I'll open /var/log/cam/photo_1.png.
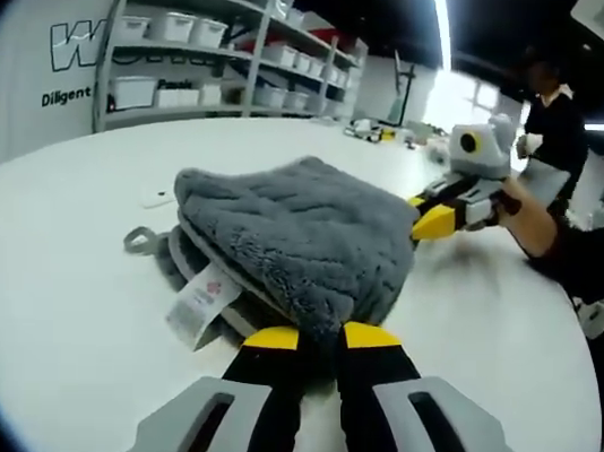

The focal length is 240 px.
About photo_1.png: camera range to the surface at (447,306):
18 centimeters
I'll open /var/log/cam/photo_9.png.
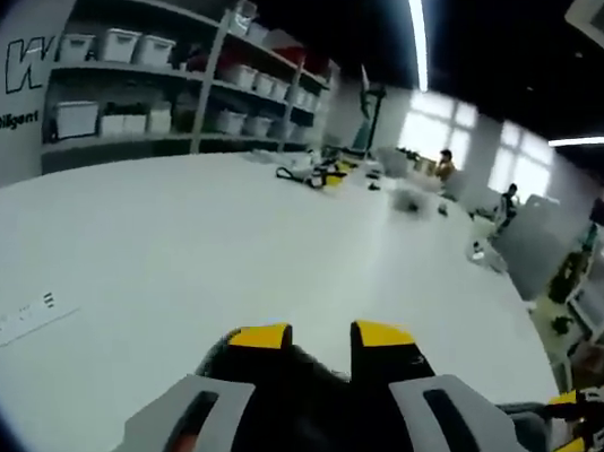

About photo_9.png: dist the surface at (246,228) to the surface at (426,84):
539 centimeters
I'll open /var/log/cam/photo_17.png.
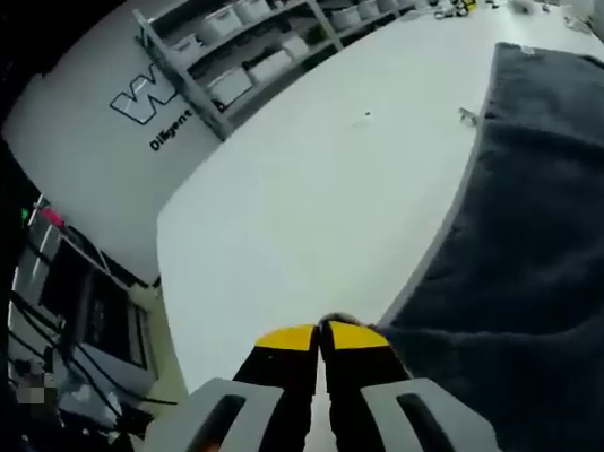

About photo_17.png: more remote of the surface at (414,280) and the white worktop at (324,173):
the white worktop at (324,173)
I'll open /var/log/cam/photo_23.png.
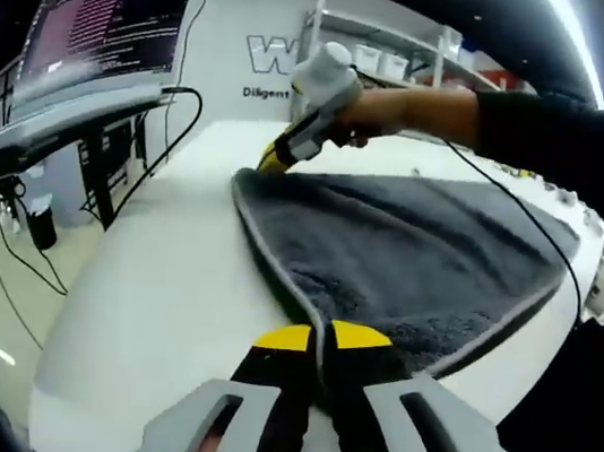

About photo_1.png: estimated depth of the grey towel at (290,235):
13 centimeters
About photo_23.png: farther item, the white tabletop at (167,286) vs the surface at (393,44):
the surface at (393,44)
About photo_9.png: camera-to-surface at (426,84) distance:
394 centimeters
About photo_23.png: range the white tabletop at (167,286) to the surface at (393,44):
313 centimeters
